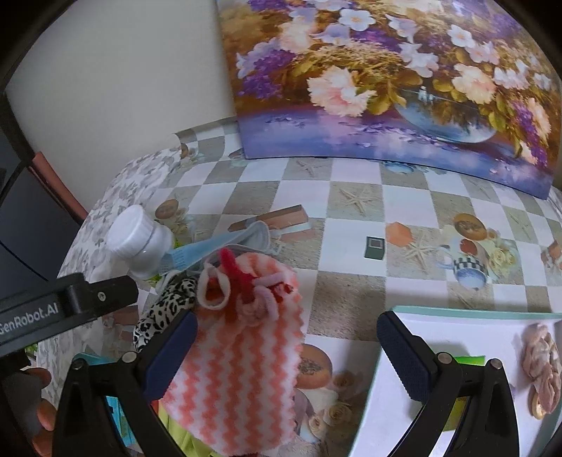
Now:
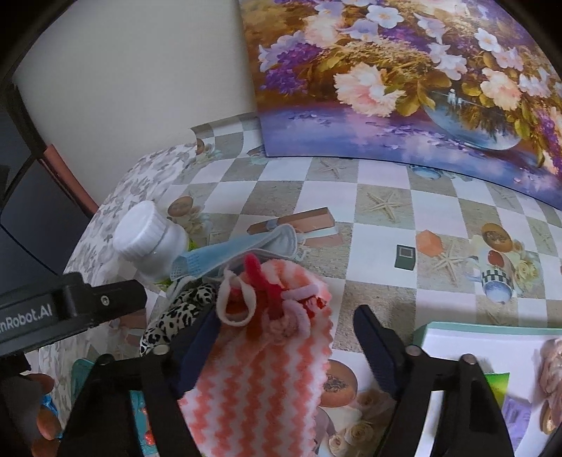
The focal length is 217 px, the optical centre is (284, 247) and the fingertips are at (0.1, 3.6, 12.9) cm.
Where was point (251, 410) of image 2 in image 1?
[233, 391]
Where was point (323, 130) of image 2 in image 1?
[298, 131]
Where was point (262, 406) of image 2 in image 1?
[243, 387]
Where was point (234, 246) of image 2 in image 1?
[214, 243]
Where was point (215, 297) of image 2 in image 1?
[196, 286]
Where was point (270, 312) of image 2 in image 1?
[242, 297]
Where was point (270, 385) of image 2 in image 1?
[249, 366]
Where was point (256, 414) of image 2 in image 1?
[238, 395]
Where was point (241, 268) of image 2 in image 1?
[219, 261]
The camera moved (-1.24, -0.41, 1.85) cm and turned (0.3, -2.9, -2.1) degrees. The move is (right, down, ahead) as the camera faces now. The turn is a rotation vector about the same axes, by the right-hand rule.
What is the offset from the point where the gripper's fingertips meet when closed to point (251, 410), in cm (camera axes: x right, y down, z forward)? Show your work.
In image 1: (233, 391)
Lens distortion: too large to triangulate
Depth: about 11.5 cm
Right of the camera: about -2.3 cm
Down from the camera: about 11.0 cm
From the fingertips = (right, down, depth) - fingertips = (-2.3, 11.0, 11.5) - (0.1, 3.6, 12.9) = (-2.4, 7.4, -1.4) cm
Is that point where the fingertips would close? no
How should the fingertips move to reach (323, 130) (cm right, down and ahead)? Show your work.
In image 1: (298, 131)
Lens distortion: too large to triangulate
Depth: about 25.7 cm
Right of the camera: about 5.2 cm
Down from the camera: about -15.8 cm
From the fingertips = (right, down, depth) - fingertips = (5.2, -15.8, 25.7) - (0.1, 3.6, 12.9) = (5.1, -19.4, 12.8) cm
Is that point where the fingertips would close? no
